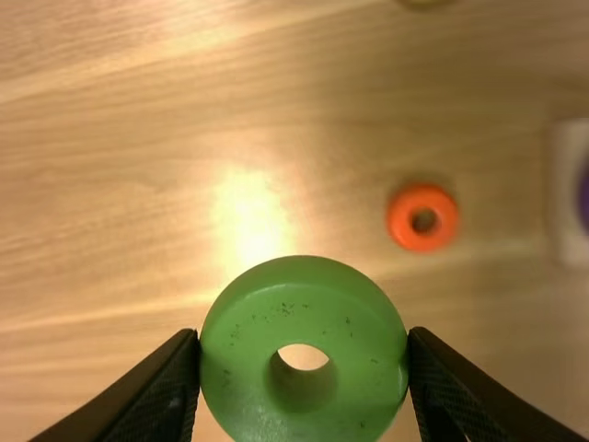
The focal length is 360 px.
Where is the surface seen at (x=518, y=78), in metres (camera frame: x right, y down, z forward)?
(0.128, -0.081, 0.206)

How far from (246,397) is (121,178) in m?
0.20

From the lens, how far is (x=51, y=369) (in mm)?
288

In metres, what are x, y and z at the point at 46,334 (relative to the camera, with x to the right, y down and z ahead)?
(-0.197, 0.091, 0.279)

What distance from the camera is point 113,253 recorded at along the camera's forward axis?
256 mm

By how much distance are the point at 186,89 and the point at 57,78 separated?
0.272 feet

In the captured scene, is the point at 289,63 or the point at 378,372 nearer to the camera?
the point at 378,372

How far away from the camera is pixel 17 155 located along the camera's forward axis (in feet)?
0.79

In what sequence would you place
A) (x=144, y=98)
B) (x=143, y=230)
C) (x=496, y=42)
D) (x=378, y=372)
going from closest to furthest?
(x=378, y=372) → (x=496, y=42) → (x=144, y=98) → (x=143, y=230)

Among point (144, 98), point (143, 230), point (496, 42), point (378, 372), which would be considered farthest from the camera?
point (143, 230)

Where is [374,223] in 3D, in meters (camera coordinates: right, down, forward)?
(0.050, 0.003, 0.236)

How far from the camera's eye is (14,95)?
22.9 cm

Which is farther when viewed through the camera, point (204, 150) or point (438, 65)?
point (204, 150)

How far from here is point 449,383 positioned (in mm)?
67

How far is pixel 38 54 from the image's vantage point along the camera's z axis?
221 mm

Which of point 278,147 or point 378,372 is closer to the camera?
point 378,372

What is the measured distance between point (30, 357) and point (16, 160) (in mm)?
159

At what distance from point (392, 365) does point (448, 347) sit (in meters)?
0.01

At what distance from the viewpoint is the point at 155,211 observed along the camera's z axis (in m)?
0.24

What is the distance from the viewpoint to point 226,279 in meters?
0.26

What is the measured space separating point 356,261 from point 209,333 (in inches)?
6.81

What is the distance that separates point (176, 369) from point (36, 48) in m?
0.24

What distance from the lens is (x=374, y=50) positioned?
0.681ft
